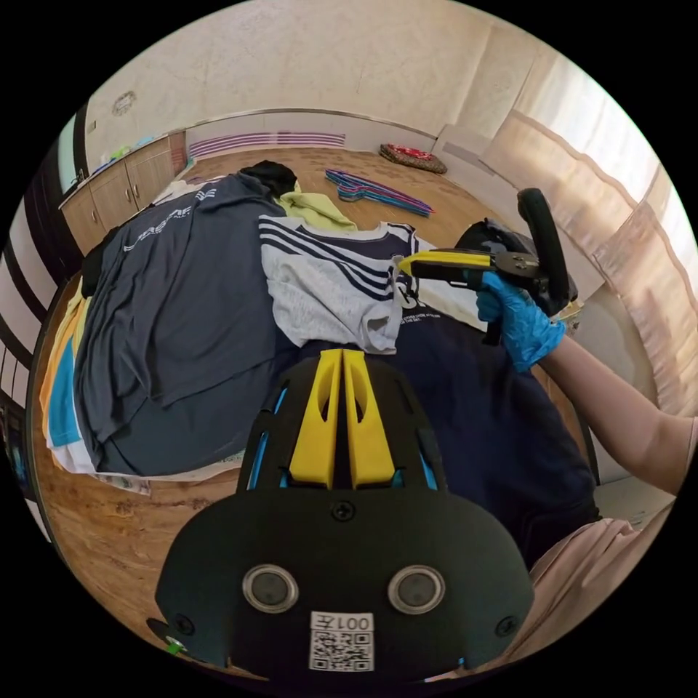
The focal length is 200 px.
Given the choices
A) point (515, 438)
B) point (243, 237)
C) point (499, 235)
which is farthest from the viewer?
point (499, 235)

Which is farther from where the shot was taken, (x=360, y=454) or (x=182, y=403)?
(x=182, y=403)

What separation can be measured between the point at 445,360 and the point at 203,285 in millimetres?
389

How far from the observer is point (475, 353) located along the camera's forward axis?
0.32 meters

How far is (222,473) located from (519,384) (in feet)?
1.61

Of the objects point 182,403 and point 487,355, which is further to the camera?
point 487,355

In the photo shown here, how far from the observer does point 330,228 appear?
1.435 ft

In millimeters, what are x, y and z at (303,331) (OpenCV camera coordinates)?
(-60, -28, 245)

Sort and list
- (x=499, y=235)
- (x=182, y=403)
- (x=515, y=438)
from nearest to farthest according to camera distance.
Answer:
(x=182, y=403), (x=515, y=438), (x=499, y=235)

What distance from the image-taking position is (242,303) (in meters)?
0.26

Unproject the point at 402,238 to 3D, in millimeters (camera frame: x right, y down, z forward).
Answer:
(135, -308, 488)

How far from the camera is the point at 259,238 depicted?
0.31 m

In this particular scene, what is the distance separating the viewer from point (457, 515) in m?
0.04

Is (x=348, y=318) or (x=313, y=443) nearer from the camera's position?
(x=313, y=443)

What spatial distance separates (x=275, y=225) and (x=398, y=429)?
40.0 cm

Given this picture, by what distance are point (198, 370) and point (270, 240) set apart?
23.7cm

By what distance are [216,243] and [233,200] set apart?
0.14 m

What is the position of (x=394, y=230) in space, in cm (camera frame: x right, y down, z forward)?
(11.8, -34.2, 50.0)

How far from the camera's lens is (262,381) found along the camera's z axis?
0.23 m

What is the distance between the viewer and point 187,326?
0.735 ft

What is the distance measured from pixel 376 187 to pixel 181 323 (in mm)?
860

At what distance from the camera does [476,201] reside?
1159 millimetres

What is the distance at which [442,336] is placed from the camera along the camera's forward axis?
0.32 m
